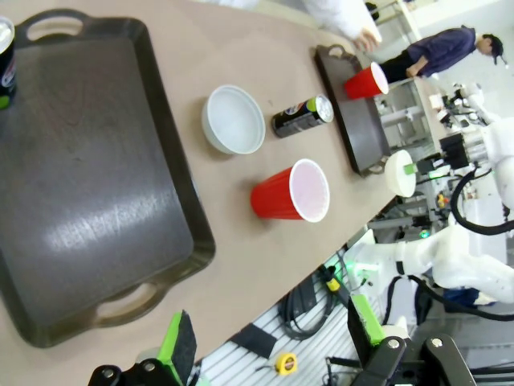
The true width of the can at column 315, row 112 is 4.8 cm.
